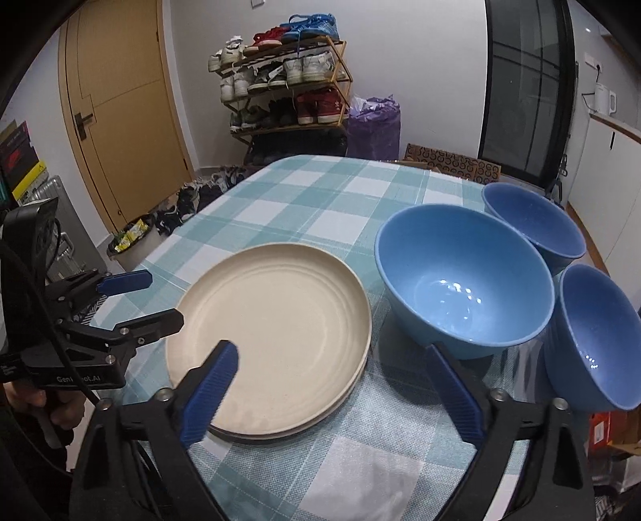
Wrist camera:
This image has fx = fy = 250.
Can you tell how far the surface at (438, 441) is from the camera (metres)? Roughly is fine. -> Maybe 0.15m.
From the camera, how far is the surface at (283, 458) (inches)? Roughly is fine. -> The camera is 6in from the surface at (283, 458).
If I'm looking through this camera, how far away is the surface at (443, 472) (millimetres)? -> Somewhere near 134mm.
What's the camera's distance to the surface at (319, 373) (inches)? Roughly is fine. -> It's 8in away.
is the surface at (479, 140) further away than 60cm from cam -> Yes.
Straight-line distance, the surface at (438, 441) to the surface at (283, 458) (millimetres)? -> Somewhere around 127mm.
